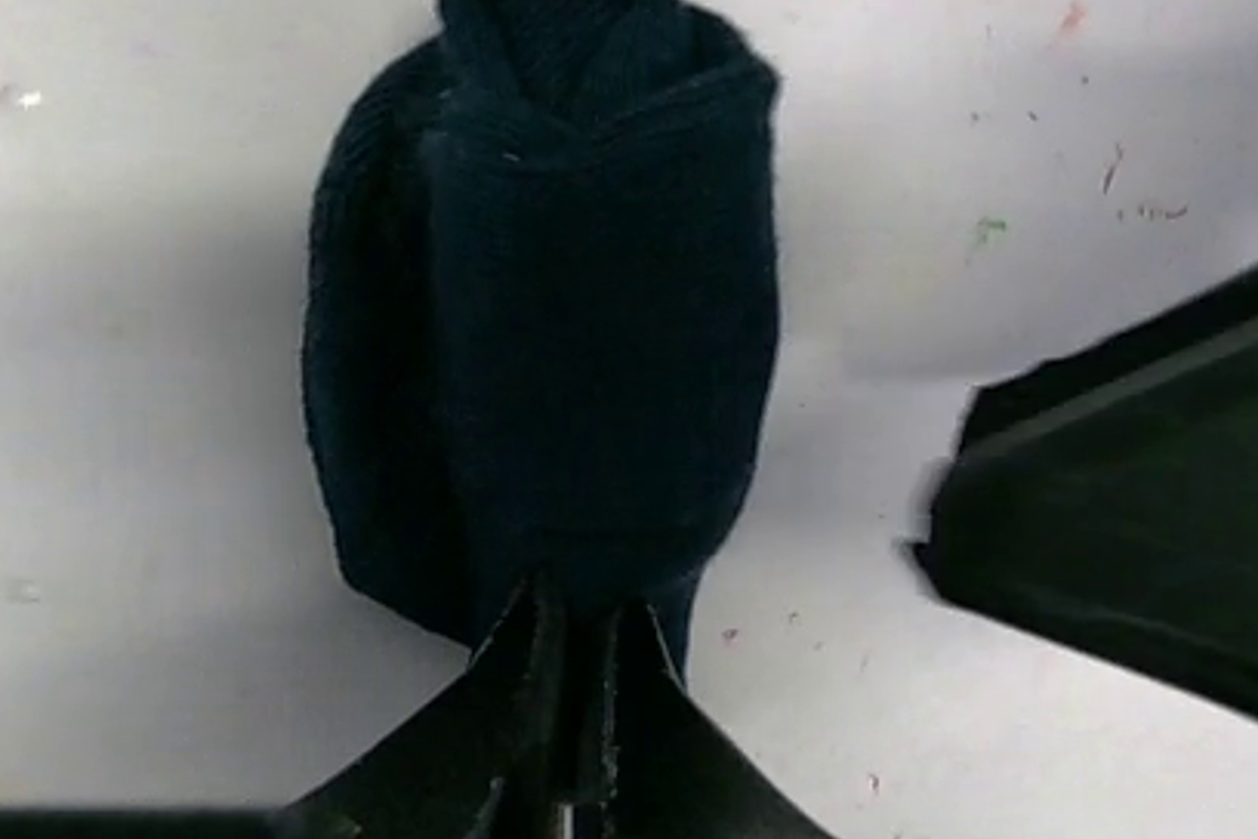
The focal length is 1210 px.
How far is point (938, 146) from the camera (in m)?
0.19
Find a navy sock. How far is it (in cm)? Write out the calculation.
Pixel: (544, 309)
Endpoints: (311, 266), (775, 307)
Apparent size = √((775 - 311)² + (307 - 266)²) = 466 px
True size ≈ 5.3 cm
Distance from the camera = focal length · true size / apparent size = 1210 · 5.3 / 466 = 13.8 cm
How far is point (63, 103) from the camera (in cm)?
13.2
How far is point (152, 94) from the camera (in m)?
0.14
